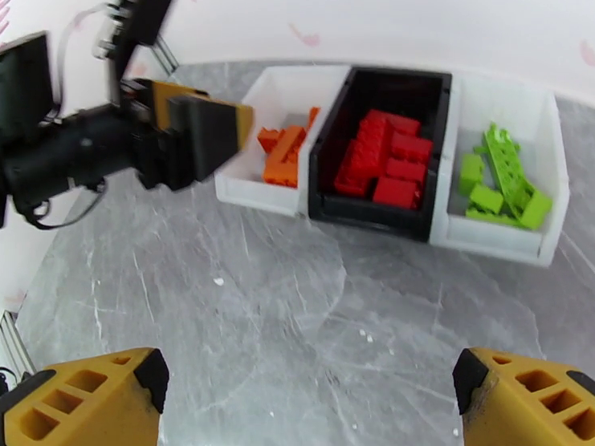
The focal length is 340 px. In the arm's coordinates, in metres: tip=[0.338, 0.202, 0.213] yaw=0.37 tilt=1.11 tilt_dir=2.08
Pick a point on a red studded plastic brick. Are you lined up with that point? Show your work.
Red studded plastic brick: at (394, 192)
Spot straight below the gripper: (377, 394)
Offset right in the picture ≈ 0.037 m
Offset up in the picture ≈ 0.180 m
Picture right, in the arm's axes = (cos(yaw), sin(yaw)) = (cos(0.37), sin(0.37)) = (0.932, 0.362)
Picture up, in the arm's axes = (-sin(yaw), cos(yaw)) = (-0.362, 0.932)
Move = offset right × picture right + offset up × picture up = 0.037 × (0.932, 0.362) + 0.180 × (-0.362, 0.932) = (-0.031, 0.181) m
Target = tip + move = (0.338, 0.202) + (-0.031, 0.181) = (0.307, 0.383) m
Length of the move = √((-0.031)² + 0.181²) = 0.184 m
Lined up (within 0.02 m)? 0.184 ≥ 0.02, so no
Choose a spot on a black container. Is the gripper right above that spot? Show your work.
Black container: at (405, 92)
Spot straight below the gripper: (377, 394)
Offset right in the picture ≈ 0.075 m
Offset up in the picture ≈ 0.302 m
Picture right, in the arm's axes = (cos(yaw), sin(yaw)) = (cos(0.37), sin(0.37)) = (0.932, 0.362)
Picture up, in the arm's axes = (-sin(yaw), cos(yaw)) = (-0.362, 0.932)
Move = offset right × picture right + offset up × picture up = 0.075 × (0.932, 0.362) + 0.302 × (-0.362, 0.932) = (-0.039, 0.309) m
Target = tip + move = (0.338, 0.202) + (-0.039, 0.309) = (0.299, 0.511) m
Length of the move = √((-0.039)² + 0.309²) = 0.311 m
Lined up (within 0.02 m)? 0.311 ≥ 0.02, so no
